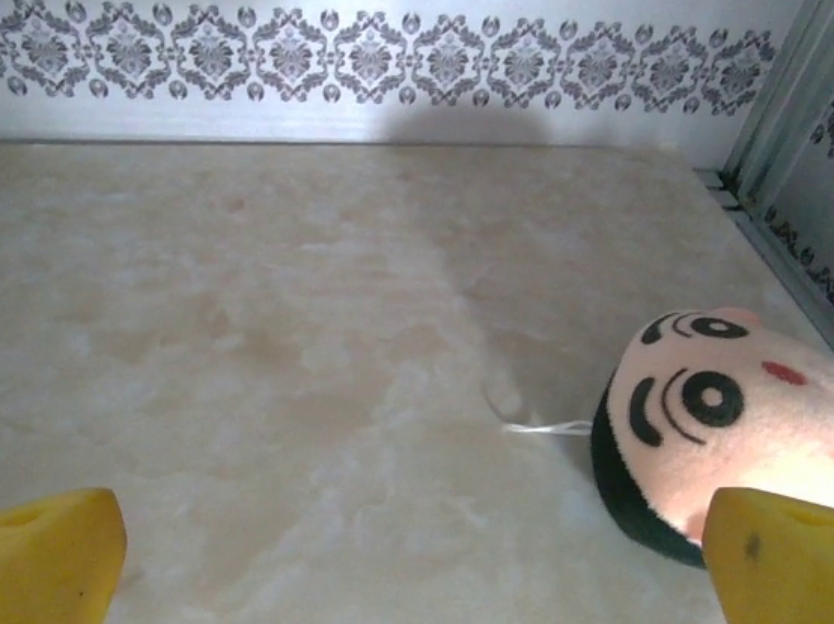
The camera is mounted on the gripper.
In this picture, the plush doll is left of the gripper or right?
[1] right
[2] left
Answer: [1] right
how far do the fingers have to go forward to get to the plush doll
[1] 4.1 inches
[2] 2.7 inches
Answer: [1] 4.1 inches
